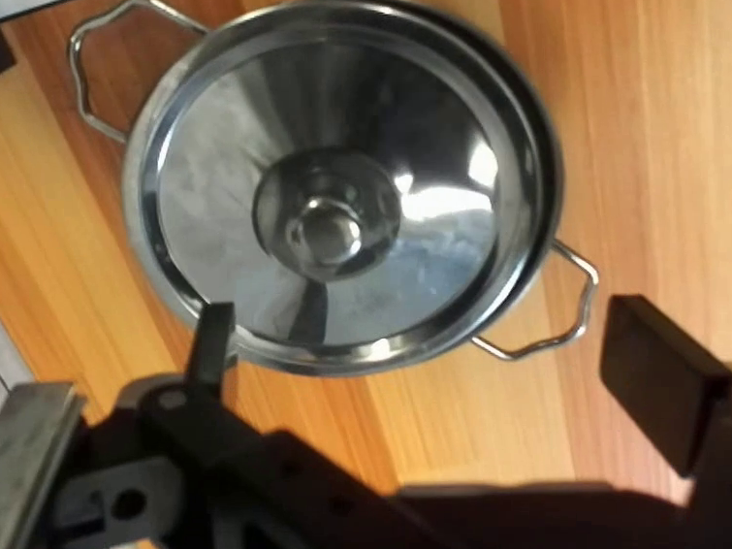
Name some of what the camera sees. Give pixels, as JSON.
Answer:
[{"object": "silver lid", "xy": [215, 188]}]

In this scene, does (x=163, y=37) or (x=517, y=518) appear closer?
(x=517, y=518)

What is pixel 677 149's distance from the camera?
18.9 cm

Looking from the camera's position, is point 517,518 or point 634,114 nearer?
point 517,518

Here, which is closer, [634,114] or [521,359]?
[634,114]

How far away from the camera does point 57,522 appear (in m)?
0.091

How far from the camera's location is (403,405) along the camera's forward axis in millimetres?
236

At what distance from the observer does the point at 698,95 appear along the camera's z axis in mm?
182

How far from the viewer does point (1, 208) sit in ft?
0.668

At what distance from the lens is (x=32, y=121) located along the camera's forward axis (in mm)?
190

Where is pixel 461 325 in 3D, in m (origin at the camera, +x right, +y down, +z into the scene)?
(0.025, 0.013, 0.187)

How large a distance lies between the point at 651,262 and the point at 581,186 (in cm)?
3.2

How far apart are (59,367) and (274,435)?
0.539ft

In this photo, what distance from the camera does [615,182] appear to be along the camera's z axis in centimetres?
19.4

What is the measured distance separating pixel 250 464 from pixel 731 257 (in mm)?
164

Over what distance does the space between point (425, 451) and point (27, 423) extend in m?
0.165

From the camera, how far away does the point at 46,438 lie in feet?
0.326

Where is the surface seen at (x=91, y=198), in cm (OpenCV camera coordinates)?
(-8.0, -2.2, 20.1)
